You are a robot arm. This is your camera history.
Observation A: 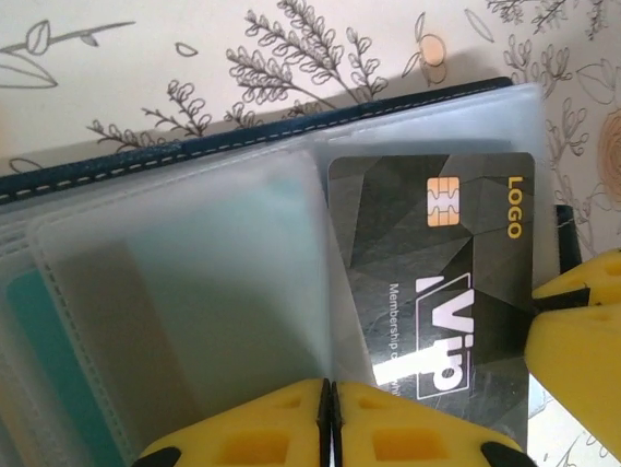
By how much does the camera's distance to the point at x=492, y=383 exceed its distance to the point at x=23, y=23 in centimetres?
3.2 centimetres
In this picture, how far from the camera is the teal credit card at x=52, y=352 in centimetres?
7.7 centimetres
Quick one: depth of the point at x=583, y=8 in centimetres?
15.2 centimetres
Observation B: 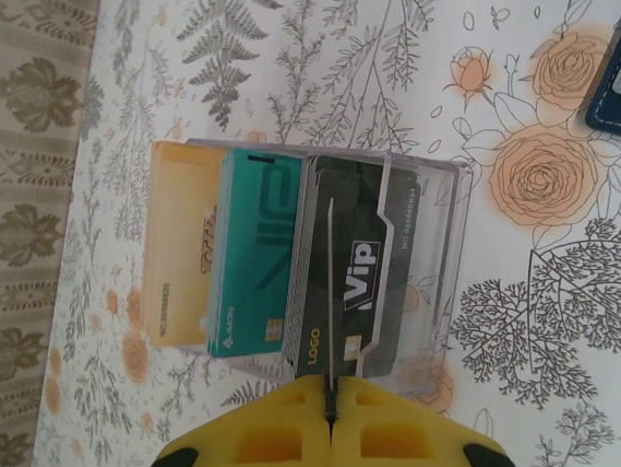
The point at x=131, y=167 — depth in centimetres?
35.3 centimetres
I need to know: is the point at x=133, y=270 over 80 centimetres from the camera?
No
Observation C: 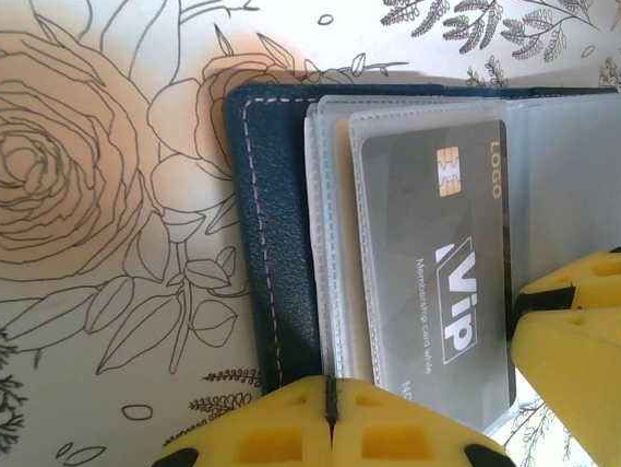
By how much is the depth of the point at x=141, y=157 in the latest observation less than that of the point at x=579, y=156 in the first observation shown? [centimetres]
7.8 centimetres
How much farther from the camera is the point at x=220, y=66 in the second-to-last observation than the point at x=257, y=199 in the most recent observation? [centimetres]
20.3 centimetres
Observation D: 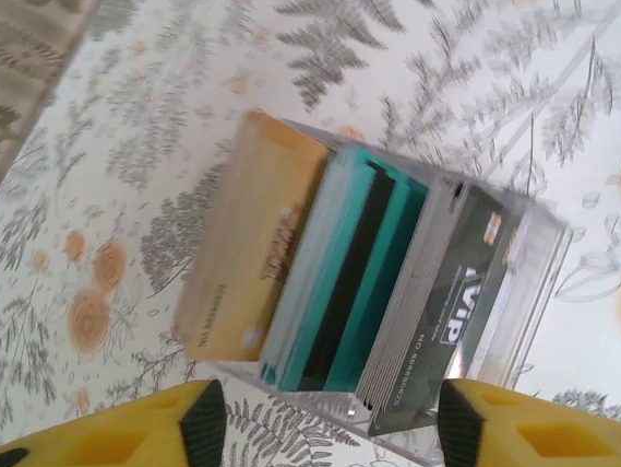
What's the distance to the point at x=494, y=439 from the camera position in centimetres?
6.4 centimetres
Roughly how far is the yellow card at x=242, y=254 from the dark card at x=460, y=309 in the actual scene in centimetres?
8.4 centimetres
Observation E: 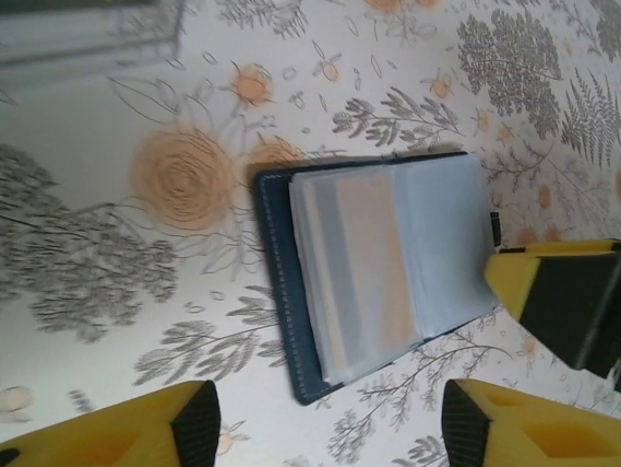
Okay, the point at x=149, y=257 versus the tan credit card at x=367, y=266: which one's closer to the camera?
The point at x=149, y=257
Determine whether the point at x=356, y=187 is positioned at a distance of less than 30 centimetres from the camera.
Yes
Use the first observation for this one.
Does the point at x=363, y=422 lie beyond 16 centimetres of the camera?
No
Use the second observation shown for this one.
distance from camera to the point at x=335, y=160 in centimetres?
16.7 centimetres
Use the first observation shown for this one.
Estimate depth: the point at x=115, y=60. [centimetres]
8.2 centimetres
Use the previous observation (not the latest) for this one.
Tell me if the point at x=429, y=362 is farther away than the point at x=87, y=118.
No
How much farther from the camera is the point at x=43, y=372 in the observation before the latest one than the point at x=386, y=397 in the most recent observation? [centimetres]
8.8 centimetres
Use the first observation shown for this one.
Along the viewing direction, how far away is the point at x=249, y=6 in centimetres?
9.4 centimetres
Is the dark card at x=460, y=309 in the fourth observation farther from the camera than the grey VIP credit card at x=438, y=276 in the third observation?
Yes
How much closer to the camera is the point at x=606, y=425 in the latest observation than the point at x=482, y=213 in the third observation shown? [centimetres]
4.3 centimetres
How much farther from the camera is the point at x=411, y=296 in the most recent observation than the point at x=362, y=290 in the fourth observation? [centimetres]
6.1 centimetres
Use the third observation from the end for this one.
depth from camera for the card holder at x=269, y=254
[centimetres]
8.4 centimetres
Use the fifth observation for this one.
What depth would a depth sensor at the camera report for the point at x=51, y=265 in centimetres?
14.0 centimetres
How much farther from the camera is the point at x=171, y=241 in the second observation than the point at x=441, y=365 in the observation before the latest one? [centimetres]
3.5 centimetres
